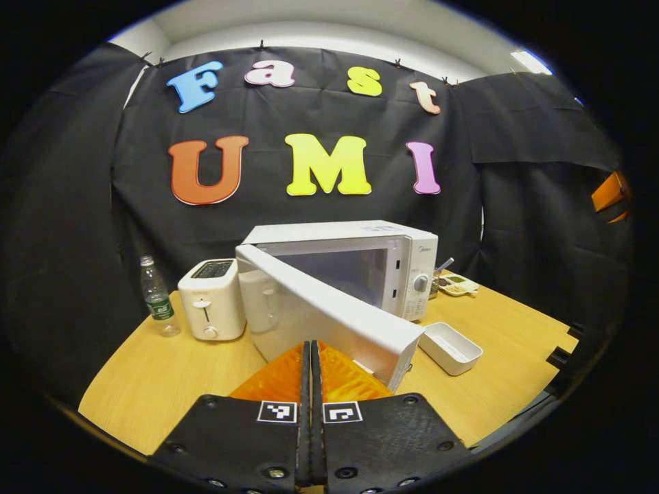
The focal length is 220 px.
How far off is the spot at pixel <329, 370> from whoever took this picture?
=> 10.2 centimetres
the depth at the spot at pixel <448, 161>?
=> 90.5 centimetres
So how far is the spot at pixel <329, 370> from the spot at pixel <287, 286>?
=> 10.4 centimetres
I'm checking: the spot at pixel <370, 390> further than 4 centimetres from the camera?
=> yep
Which of the spot at pixel <305, 192> or the spot at pixel <452, 196> is the shorter distance from the camera?
=> the spot at pixel <305, 192>
Straight-line distance, the spot at pixel <452, 196> to the spot at pixel <370, 390>?
=> 110.0 centimetres
